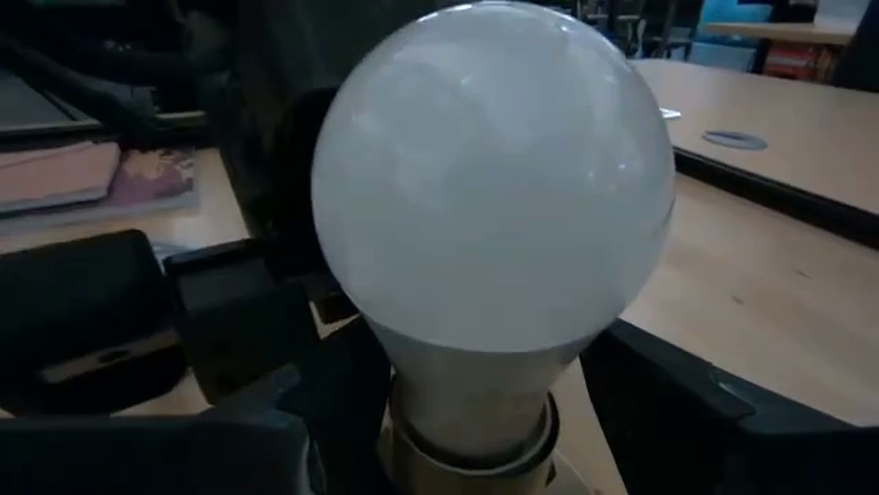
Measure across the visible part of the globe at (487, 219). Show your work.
Physical span ≈ 5.3 cm
Edge pixels: (332, 105), (616, 315)
Apparent span = √((616 − 332)² + (315 − 105)²) = 353 px
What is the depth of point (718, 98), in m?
0.827
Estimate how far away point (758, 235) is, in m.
0.349
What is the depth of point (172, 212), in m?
0.344
